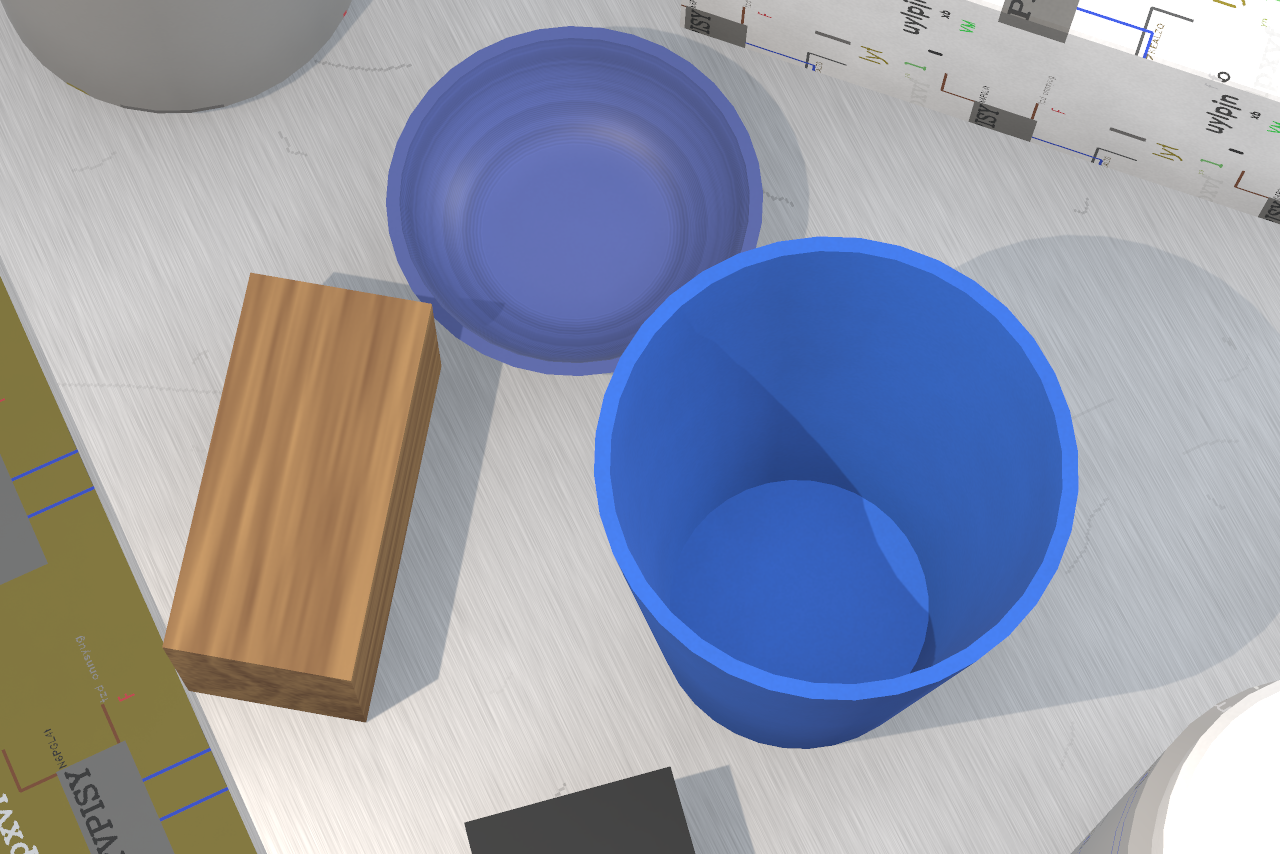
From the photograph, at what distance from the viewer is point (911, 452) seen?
61.9 centimetres

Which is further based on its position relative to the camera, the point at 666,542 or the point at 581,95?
the point at 581,95

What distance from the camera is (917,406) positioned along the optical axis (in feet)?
1.98

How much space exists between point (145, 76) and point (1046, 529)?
23.8cm

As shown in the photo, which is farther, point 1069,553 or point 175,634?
point 1069,553

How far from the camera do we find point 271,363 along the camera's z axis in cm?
62.1

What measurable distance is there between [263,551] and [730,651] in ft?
0.35

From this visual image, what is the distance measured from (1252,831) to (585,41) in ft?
0.85

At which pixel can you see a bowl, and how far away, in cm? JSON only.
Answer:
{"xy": [567, 194], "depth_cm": 67.3}

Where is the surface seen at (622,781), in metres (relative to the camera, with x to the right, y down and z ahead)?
(-0.004, 0.074, 0.607)

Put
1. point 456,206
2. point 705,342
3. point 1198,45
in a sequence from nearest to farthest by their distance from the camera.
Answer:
point 705,342, point 1198,45, point 456,206

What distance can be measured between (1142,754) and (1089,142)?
0.14 m

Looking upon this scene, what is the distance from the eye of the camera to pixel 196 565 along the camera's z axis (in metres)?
0.61

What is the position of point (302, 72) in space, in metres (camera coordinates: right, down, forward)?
(-0.079, -0.083, 0.686)

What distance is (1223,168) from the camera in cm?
66.0

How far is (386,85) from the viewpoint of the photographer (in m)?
0.69

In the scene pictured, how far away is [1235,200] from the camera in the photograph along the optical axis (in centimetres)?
67.3

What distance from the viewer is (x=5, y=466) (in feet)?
4.99
